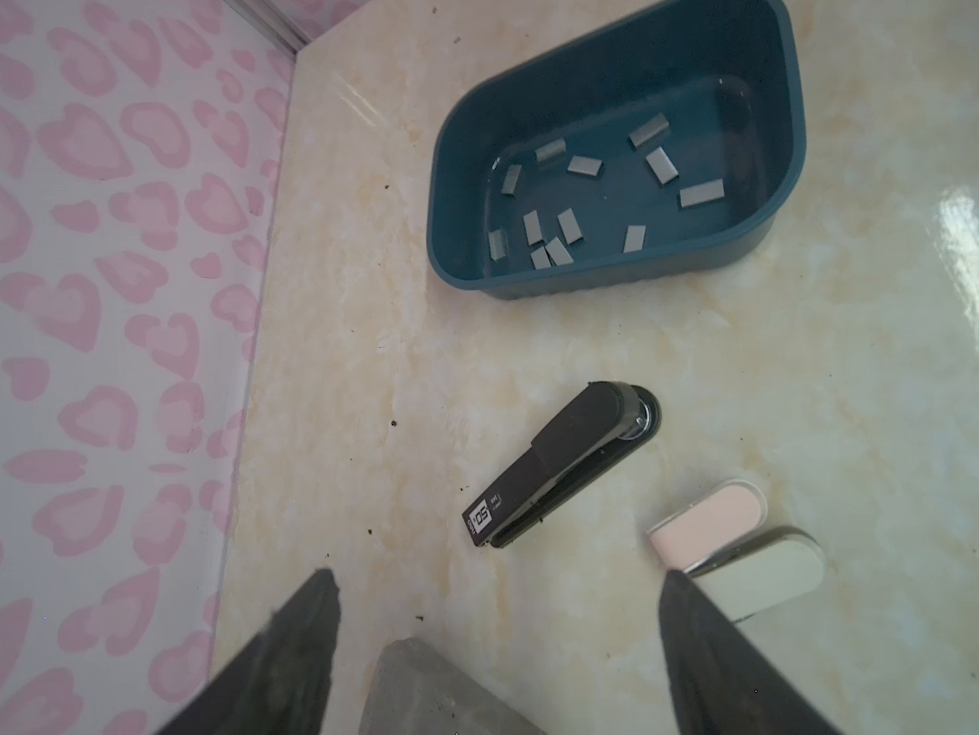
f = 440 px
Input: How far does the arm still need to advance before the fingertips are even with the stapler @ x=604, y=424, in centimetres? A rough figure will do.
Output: That'd be 14 centimetres.
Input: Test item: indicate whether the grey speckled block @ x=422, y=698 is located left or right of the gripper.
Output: Easy: left.
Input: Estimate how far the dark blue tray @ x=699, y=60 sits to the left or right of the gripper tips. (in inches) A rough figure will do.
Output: My estimate is 6 inches to the right.
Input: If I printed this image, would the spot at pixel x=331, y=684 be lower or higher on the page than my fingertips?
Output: In the image, the spot at pixel x=331, y=684 appears lower than the fingertips.
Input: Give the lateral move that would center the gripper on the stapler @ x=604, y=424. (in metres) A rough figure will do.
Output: It's 0.06 metres to the right.
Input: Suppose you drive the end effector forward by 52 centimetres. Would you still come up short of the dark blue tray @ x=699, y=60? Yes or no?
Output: no
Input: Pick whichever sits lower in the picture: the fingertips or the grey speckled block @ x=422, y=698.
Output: The grey speckled block @ x=422, y=698 is lower in the picture.
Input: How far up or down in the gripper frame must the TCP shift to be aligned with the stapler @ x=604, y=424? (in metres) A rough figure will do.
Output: Move the gripper 0.06 metres down.
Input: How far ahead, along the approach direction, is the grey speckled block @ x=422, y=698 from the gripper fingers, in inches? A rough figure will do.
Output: I'd say 4 inches.
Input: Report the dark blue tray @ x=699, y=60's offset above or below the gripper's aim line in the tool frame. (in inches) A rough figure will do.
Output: The gripper should go 5 inches up.
